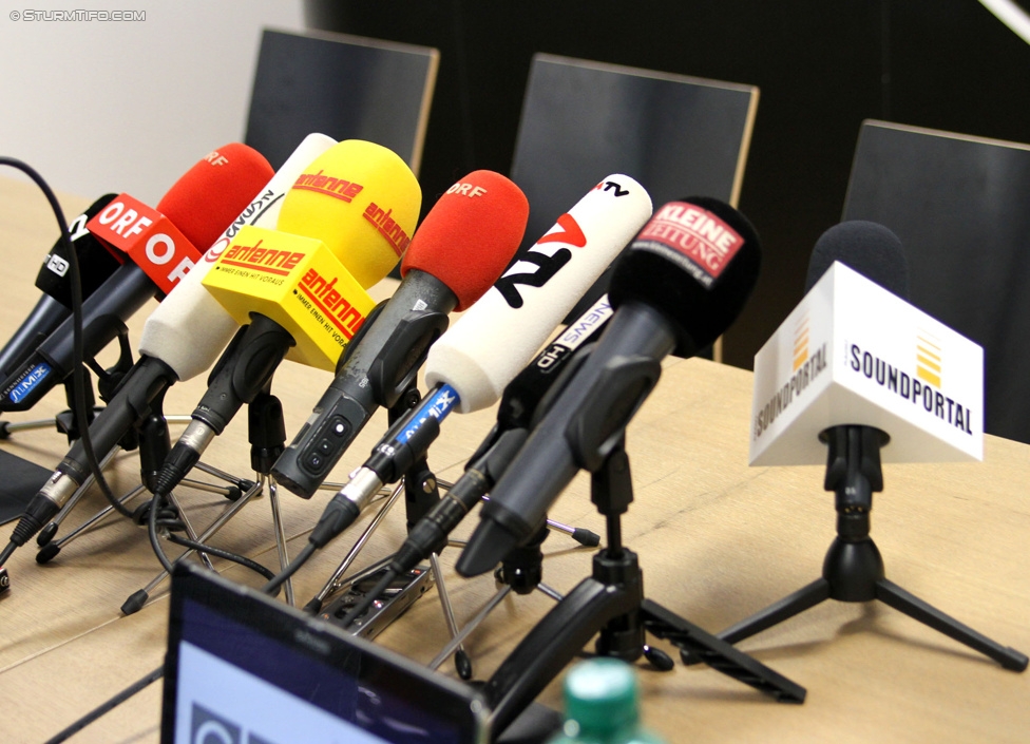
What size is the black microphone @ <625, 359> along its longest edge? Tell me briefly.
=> Roughly 9.8 inches at its longest.
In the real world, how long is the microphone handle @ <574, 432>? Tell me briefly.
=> close to 6.8 inches
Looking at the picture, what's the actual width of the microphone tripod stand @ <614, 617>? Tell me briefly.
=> I'd say 6.9 inches.
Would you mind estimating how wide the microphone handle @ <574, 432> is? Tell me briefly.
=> Just about 1.5 inches.
